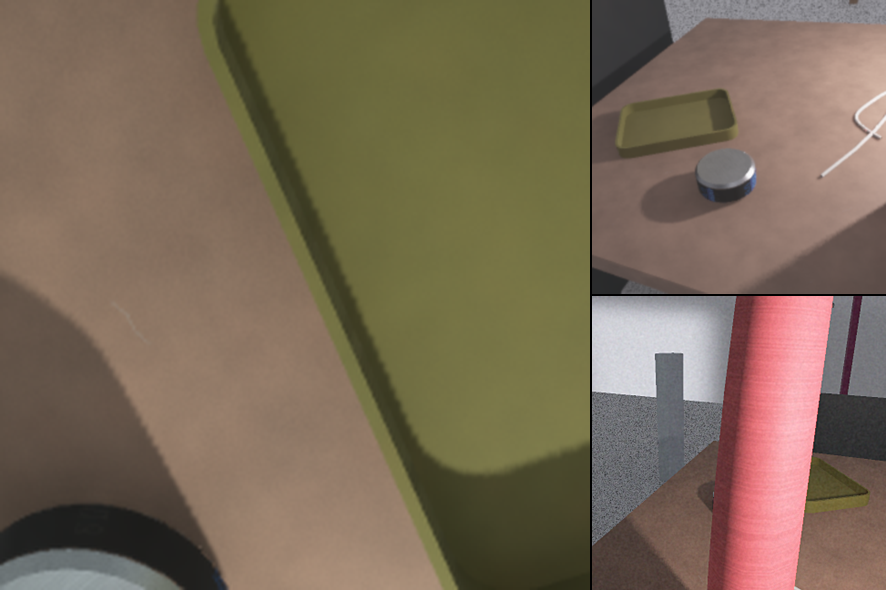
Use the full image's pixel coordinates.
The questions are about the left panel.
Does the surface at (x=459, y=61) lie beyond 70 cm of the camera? No
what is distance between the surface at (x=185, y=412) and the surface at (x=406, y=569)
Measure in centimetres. 8.0
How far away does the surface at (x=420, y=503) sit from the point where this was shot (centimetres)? 38.3
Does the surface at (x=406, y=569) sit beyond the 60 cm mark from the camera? No
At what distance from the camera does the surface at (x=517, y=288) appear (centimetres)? 38.1
